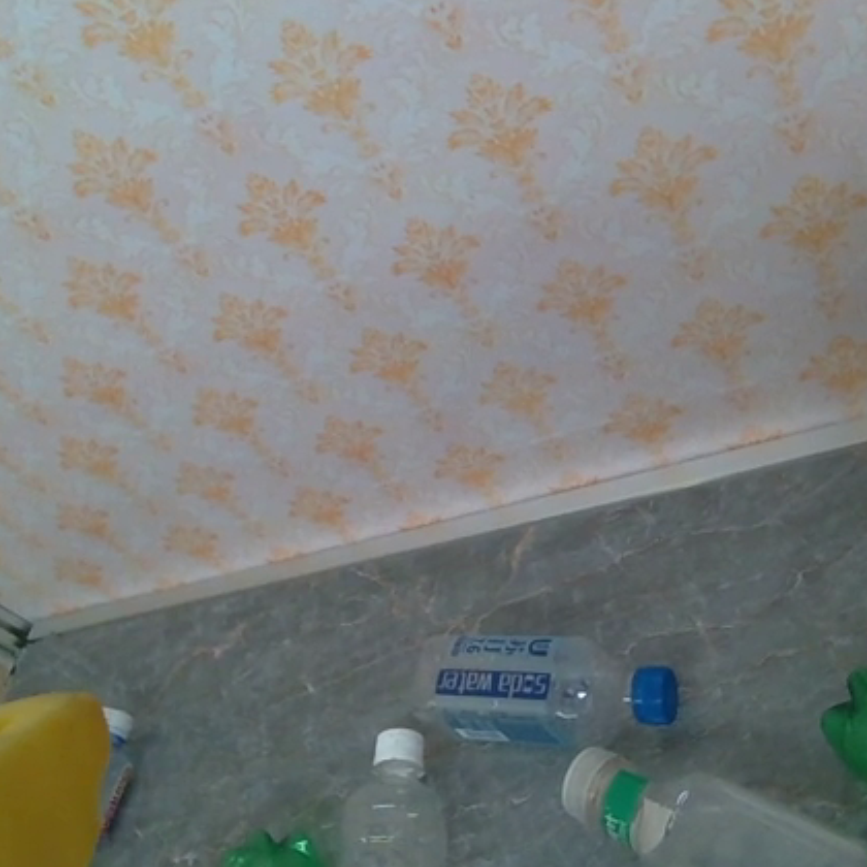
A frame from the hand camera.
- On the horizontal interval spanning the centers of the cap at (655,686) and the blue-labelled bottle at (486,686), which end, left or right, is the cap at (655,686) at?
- right
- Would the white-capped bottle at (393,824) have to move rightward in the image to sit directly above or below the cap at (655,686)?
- yes
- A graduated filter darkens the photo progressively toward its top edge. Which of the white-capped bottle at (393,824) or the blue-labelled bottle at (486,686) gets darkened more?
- the blue-labelled bottle
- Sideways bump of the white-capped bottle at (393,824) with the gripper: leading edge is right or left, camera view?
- left
